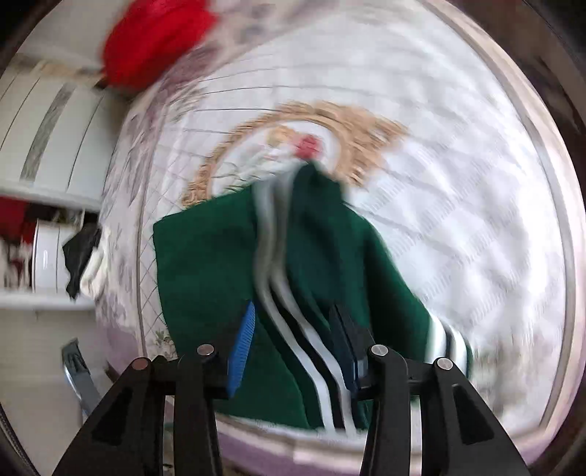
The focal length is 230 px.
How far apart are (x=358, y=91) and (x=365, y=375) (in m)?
0.30

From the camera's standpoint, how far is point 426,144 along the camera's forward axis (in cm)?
19.0

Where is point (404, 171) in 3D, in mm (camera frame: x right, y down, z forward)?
(117, -76, 200)

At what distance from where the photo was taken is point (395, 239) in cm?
20.0

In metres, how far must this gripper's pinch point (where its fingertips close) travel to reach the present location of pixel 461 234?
0.17

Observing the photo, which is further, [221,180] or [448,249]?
[221,180]

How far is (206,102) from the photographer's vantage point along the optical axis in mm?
368

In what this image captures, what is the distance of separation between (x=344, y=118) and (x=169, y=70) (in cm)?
79.4

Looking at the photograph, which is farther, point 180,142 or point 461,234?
point 180,142

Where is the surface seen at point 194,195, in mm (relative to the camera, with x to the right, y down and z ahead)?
(-156, -83, 337)

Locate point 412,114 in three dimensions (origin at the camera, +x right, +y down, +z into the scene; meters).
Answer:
(0.139, -0.151, 0.196)

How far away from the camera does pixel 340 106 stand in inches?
9.39

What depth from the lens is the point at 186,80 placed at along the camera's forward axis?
45.4cm

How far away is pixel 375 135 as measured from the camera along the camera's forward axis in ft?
0.71

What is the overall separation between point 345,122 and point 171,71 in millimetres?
765

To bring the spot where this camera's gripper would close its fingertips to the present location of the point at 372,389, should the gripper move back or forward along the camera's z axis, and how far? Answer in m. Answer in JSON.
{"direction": "back", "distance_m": 0.067}

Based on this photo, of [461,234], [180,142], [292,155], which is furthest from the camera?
[180,142]

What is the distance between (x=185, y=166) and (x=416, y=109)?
0.38 metres

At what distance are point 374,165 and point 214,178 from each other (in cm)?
22.9

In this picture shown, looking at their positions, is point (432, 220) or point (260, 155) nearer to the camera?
point (432, 220)

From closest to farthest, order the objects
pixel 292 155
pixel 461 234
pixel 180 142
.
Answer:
1. pixel 461 234
2. pixel 292 155
3. pixel 180 142

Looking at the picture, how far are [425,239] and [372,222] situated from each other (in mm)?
57

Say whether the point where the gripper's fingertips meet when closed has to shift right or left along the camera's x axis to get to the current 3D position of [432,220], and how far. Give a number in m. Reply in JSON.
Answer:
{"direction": "right", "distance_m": 0.136}

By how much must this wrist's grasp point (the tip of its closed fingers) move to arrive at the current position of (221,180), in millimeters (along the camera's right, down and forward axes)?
(-102, -133, 181)

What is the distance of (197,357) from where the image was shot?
72 mm

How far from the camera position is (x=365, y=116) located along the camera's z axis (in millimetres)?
223

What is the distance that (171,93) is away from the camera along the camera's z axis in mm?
484
